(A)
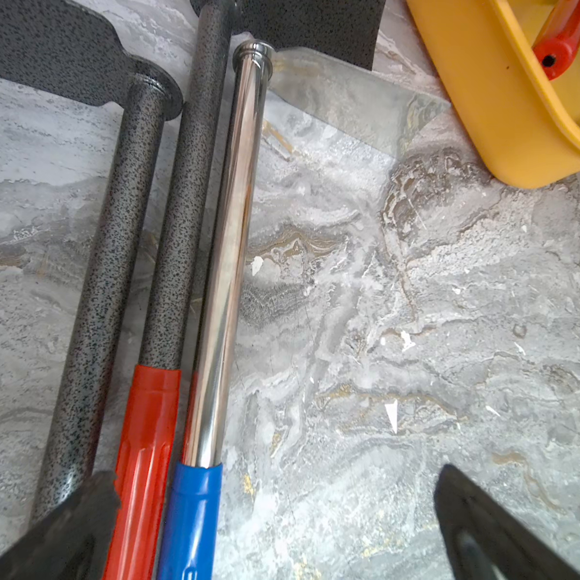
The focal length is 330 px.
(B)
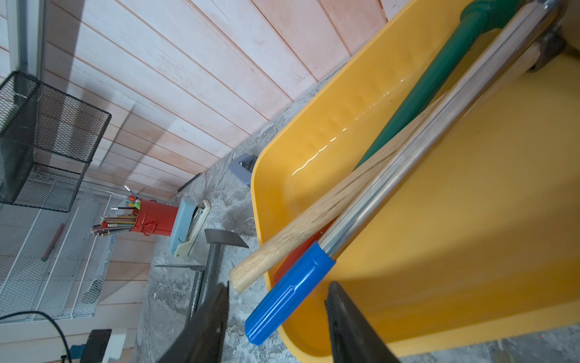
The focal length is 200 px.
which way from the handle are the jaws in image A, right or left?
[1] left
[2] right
[2]
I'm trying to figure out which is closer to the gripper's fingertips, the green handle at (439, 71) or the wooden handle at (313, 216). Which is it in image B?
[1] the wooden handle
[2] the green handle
[1]
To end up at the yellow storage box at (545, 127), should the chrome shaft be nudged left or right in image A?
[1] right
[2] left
[1]
